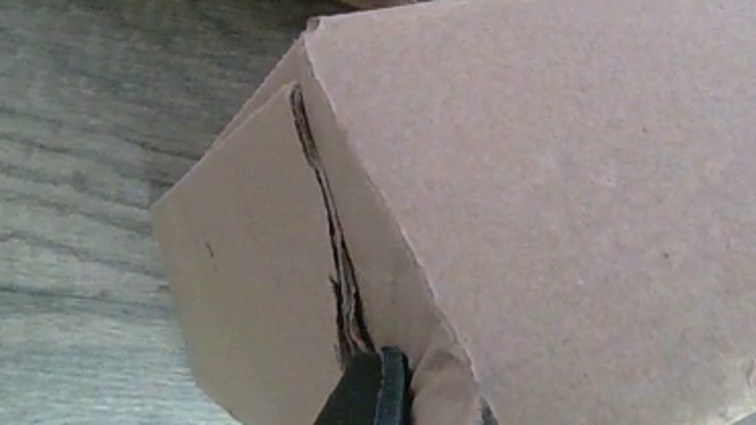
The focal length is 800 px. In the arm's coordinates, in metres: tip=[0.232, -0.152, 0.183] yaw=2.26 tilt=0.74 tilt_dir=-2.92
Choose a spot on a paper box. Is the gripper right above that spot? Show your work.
Paper box: pixel (628, 206)
Where the gripper would land: (413, 401)
Gap right in the image ≈ 0.023 m
Gap up in the image ≈ 0.024 m
Image right, in the arm's axes = (cos(yaw), sin(yaw)) = (cos(2.26), sin(2.26)) = (-0.636, 0.772)
Image up, in the arm's axes = (-sin(yaw), cos(yaw)) = (-0.772, -0.636)
Move = gap right * image right + gap up * image up = 0.023 * (-0.636, 0.772) + 0.024 * (-0.772, -0.636) = (-0.033, 0.002) m
Target = tip + move = (0.232, -0.152) + (-0.033, 0.002) = (0.199, -0.150) m
Length of the move = sqrt((-0.033)^2 + 0.002^2) = 0.033 m
Lined up (within 0.02 m)? 0.033 >= 0.02, so no
